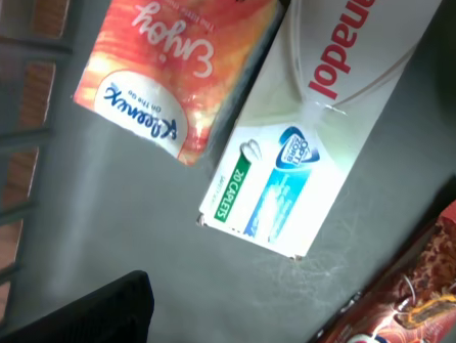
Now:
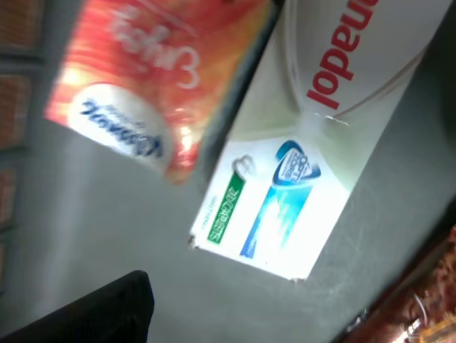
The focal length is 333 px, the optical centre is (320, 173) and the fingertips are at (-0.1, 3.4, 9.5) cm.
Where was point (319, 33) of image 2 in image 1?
[320, 31]
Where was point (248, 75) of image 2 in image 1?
[256, 68]
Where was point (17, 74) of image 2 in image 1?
[47, 61]
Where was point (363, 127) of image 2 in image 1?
[359, 115]
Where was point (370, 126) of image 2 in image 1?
[365, 115]
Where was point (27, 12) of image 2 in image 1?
[61, 11]
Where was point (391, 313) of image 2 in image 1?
[382, 294]
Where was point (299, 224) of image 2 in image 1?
[298, 205]
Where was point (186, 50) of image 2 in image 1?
[202, 43]
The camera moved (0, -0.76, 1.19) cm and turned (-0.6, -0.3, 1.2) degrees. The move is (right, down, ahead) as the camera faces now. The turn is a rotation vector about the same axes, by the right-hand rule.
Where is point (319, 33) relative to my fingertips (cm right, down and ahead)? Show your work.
Same point in image 1: (320, 31)
Lens distortion: small
With the camera's turn undone = (320, 31) rotated by (0.6, 0.3, -1.2) degrees = (319, 27)
Parallax in y = 27 - 33 = -6 px, too small to triangulate
Depth ~ 10.8 cm
Right of the camera = (x - centre x) * depth / focal length = (319 - 320) * 10.8 / 333 = 0.0 cm
Down from the camera = (y - centre y) * depth / focal length = (33 - 173) * 10.8 / 333 = -4.5 cm
From the fingertips = (right, down, depth) - fingertips = (0.0, -4.5, 10.8) - (-0.1, 3.4, 9.5) = (0.1, -7.9, 1.3) cm
Between the fingers? no
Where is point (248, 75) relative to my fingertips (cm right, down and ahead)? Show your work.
Same point in image 1: (256, 68)
Lens distortion: small, but there's too little parallax to triangulate reliably
Depth ~ 11.4 cm
Right of the camera = (x - centre x) * depth / focal length = (248 - 320) * 11.4 / 333 = -2.5 cm
Down from the camera = (y - centre y) * depth / focal length = (75 - 173) * 11.4 / 333 = -3.4 cm
From the fingertips = (right, down, depth) - fingertips = (-2.5, -3.4, 11.4) - (-0.1, 3.4, 9.5) = (-2.4, -6.8, 1.9) cm
Between the fingers? no
